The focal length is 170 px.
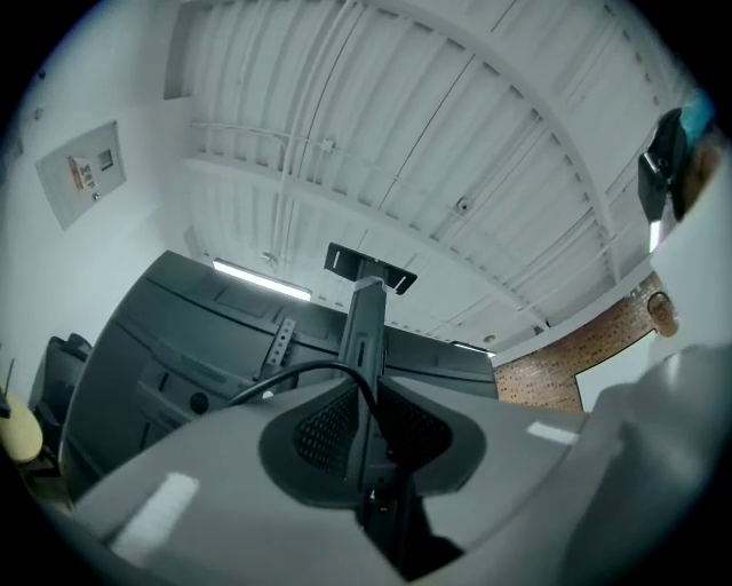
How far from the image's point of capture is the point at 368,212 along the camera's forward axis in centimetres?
135.2

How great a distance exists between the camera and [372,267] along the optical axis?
0.426m

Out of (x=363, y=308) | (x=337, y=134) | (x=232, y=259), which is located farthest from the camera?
(x=232, y=259)

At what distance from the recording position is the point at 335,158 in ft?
3.686

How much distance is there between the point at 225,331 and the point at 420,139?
1.502 metres

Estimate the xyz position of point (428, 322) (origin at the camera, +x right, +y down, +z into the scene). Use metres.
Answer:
(1.017, 0.468, 2.667)

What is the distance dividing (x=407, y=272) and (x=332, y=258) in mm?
215

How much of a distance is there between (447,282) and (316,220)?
1.617m

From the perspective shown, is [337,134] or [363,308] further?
[337,134]

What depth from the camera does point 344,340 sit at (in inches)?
11.64

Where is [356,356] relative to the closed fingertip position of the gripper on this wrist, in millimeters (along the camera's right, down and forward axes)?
(-23, 54, 171)

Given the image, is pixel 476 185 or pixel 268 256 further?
pixel 268 256

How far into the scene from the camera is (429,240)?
1519 millimetres

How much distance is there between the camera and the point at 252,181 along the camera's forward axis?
3.658 ft

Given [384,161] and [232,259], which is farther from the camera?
[232,259]

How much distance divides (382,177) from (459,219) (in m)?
0.763

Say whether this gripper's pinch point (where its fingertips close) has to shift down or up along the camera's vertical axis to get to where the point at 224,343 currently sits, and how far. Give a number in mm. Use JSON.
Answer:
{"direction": "down", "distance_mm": 48}

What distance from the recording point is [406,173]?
1156mm

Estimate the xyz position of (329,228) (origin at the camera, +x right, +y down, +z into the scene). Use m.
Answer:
(-0.345, -0.636, 1.612)

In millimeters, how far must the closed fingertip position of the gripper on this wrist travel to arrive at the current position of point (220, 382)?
240

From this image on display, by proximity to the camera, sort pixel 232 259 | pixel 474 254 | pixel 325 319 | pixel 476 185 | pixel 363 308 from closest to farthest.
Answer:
pixel 363 308 → pixel 325 319 → pixel 476 185 → pixel 474 254 → pixel 232 259

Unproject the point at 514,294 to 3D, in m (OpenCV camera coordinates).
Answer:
(1.983, 0.020, 1.882)

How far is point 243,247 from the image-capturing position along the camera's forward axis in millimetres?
1889

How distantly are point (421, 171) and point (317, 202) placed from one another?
0.842 m

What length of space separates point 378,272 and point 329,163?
49.56 inches

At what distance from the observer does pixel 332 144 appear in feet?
3.361

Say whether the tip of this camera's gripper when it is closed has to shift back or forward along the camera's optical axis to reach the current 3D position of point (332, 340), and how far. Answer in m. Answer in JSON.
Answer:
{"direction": "forward", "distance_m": 0.274}
